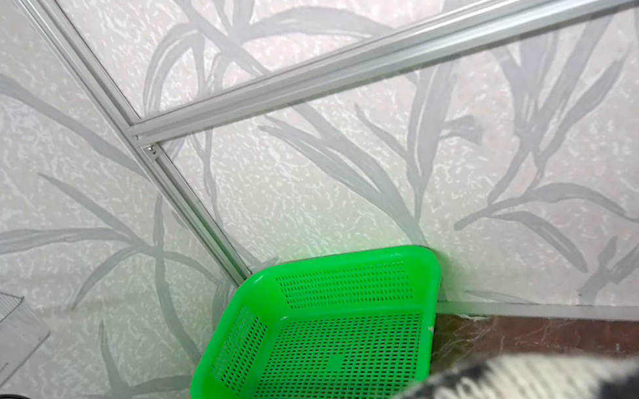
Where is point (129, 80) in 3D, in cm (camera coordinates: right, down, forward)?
(-28.7, -16.5, 69.3)

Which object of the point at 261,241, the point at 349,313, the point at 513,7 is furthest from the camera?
the point at 261,241

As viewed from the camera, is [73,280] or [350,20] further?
[73,280]

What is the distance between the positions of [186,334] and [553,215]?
625 mm

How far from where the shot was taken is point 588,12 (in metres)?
0.381

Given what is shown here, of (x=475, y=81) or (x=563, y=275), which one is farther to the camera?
(x=563, y=275)

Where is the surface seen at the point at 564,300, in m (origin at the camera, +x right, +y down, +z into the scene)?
(0.340, 0.133, 0.597)

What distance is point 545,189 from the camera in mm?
522

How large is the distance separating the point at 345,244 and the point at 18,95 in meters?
0.508

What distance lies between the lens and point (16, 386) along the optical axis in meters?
0.580

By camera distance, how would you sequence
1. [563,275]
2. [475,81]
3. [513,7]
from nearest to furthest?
[513,7]
[475,81]
[563,275]

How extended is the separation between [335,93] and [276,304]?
0.401m

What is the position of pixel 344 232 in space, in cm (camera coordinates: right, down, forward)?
(4.0, 5.2, 71.1)

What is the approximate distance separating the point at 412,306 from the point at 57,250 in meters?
0.536

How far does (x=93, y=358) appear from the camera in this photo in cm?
66.1

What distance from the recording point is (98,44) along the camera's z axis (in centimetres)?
67.3

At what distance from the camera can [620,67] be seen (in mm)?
416

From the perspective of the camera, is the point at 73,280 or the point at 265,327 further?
the point at 265,327

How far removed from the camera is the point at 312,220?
72.5 cm

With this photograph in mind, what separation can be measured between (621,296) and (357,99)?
0.414 metres

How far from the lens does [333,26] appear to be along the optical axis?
1.678ft

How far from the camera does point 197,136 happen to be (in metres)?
0.714

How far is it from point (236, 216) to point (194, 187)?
0.087 m
